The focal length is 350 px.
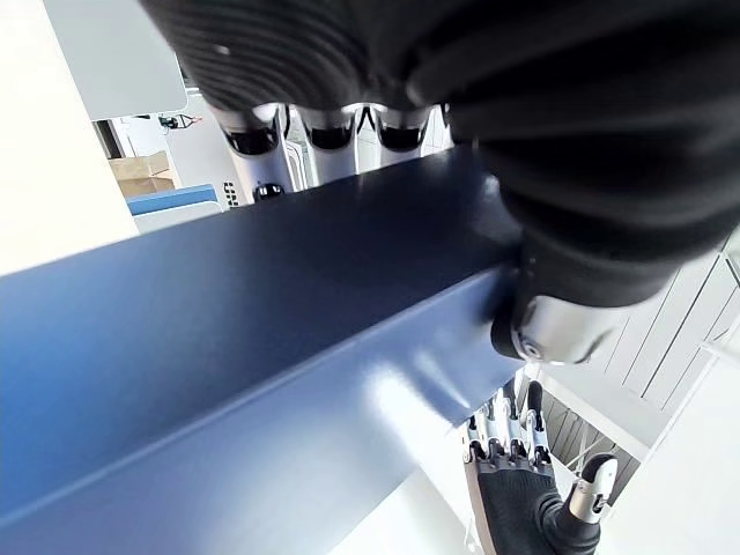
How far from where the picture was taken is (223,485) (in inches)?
2.80

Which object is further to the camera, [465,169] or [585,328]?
[465,169]

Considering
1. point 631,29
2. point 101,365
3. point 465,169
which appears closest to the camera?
point 631,29

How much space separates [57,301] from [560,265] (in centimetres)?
10.0

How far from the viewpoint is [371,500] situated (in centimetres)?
13.2

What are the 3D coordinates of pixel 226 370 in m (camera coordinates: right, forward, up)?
(-0.028, 0.063, -0.015)

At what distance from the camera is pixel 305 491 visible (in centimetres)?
9.4

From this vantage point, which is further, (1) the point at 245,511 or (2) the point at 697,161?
(1) the point at 245,511

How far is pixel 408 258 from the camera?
0.084 m

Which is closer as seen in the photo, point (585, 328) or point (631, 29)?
point (631, 29)

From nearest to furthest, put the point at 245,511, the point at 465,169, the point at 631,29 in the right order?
the point at 631,29 < the point at 245,511 < the point at 465,169

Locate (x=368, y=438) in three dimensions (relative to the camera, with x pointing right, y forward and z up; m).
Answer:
(-0.003, 0.097, -0.042)

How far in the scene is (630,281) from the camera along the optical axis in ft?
0.215

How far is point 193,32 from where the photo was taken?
0.196 ft

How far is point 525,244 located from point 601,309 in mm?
20

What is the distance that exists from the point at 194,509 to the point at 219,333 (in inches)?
1.43

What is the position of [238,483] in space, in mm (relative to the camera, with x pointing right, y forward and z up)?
(-30, 73, -41)

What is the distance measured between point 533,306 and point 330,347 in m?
0.049

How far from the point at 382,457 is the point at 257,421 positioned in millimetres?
60

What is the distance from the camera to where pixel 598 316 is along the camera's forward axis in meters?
0.074

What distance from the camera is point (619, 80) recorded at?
0.043m

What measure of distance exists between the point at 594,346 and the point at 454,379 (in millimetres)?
42

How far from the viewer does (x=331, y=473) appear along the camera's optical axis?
0.317ft
